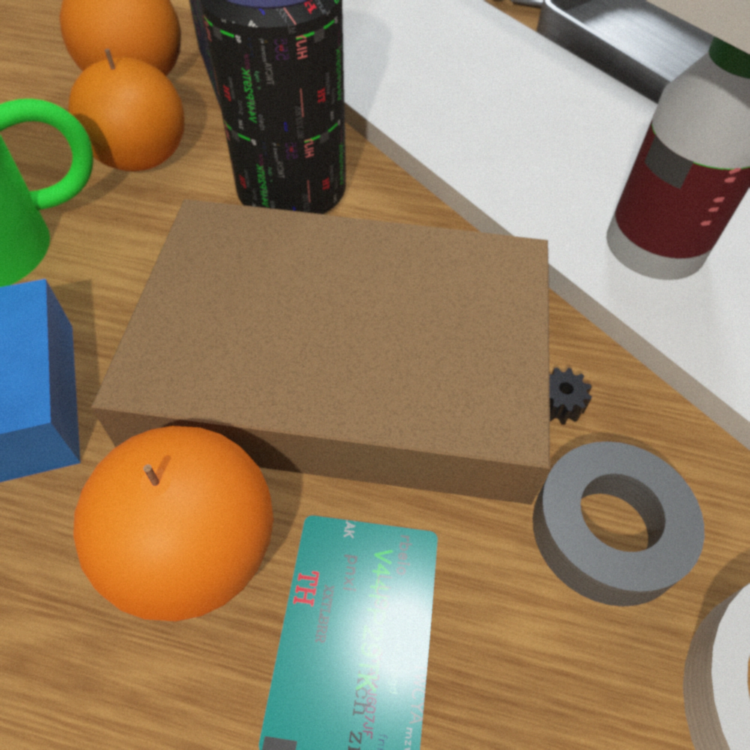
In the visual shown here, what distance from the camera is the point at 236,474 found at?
0.227 metres

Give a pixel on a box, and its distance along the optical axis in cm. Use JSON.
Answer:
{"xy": [345, 349], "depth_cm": 28.1}

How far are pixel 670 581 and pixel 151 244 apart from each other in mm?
291

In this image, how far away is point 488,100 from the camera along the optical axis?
417mm

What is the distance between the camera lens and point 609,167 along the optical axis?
1.254 feet

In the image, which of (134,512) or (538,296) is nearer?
(134,512)

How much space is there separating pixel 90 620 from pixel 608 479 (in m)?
0.206

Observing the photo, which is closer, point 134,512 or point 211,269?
point 134,512

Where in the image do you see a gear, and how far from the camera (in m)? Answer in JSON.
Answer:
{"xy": [568, 395], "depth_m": 0.297}

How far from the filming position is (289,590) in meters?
0.258

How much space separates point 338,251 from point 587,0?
344 mm

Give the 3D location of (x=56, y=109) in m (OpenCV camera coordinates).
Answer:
(-0.149, -0.124, 0.317)

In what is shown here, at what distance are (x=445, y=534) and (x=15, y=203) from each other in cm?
25.3

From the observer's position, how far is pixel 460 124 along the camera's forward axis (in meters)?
0.403

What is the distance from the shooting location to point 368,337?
285 millimetres

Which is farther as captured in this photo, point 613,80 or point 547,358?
point 613,80

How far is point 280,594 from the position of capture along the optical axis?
10.14 inches

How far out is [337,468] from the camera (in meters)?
0.277

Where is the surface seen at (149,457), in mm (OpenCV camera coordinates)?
(-74, 27, 222)
